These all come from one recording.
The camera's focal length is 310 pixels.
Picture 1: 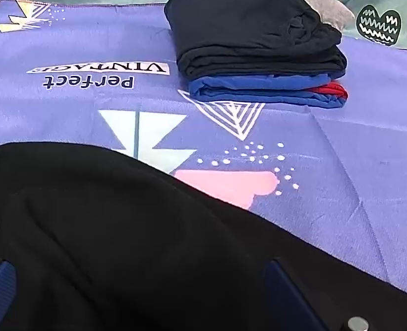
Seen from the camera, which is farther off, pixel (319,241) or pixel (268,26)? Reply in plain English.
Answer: The farther one is pixel (268,26).
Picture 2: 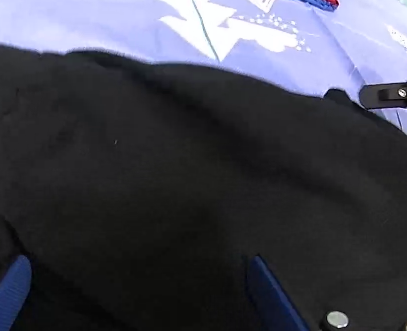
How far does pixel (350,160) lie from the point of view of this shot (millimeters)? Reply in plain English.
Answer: About 187 millimeters from the camera.
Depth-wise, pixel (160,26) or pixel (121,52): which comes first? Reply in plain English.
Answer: The closer one is pixel (121,52).
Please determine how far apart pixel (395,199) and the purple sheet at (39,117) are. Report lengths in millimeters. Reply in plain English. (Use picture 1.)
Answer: They're about 376 millimeters apart.
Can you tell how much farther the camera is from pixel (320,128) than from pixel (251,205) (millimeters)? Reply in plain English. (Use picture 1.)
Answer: My estimate is 95 millimeters.
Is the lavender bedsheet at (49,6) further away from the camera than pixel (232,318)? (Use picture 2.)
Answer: yes
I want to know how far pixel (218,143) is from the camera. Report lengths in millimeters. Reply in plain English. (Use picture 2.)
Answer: The camera is 155 millimeters from pixel (218,143).
